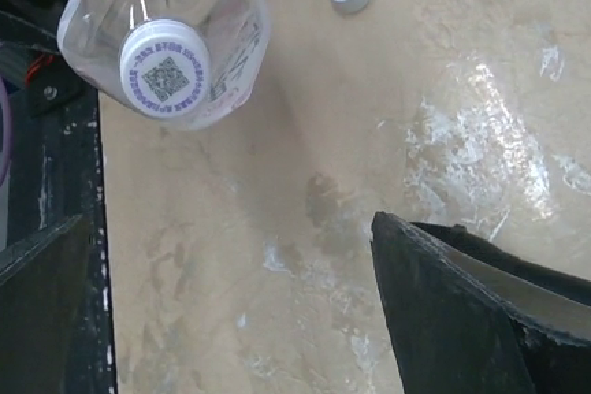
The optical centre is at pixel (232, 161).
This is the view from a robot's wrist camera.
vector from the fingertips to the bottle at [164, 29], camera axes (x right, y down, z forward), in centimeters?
-2.0, -6.0, 2.1

